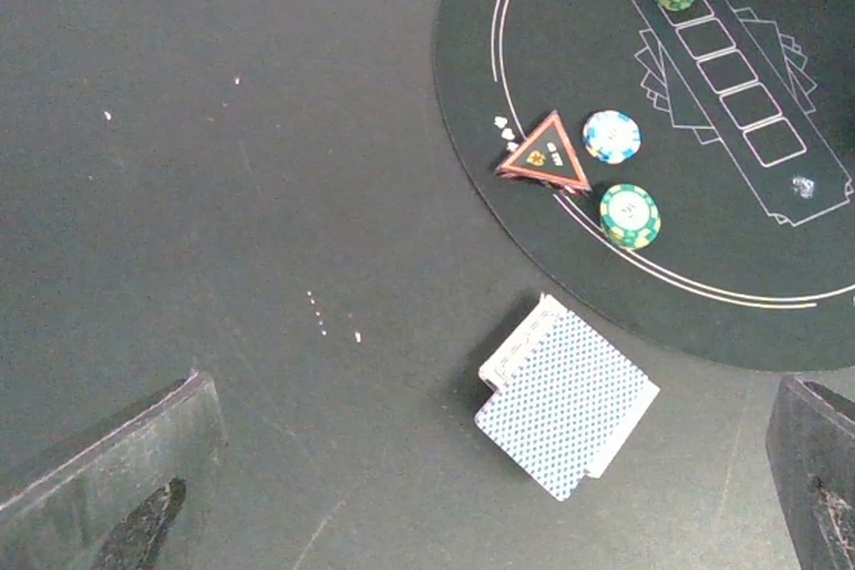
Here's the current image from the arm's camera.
- Suppose the right side of the image were blacked out. Would the blue-and-white chip at pixel (x=612, y=135) be hidden?
- yes
- Would the blue-and-white chip at pixel (x=612, y=135) be cut away before the middle if you cropped the photo bit by bit from its left side?
- no
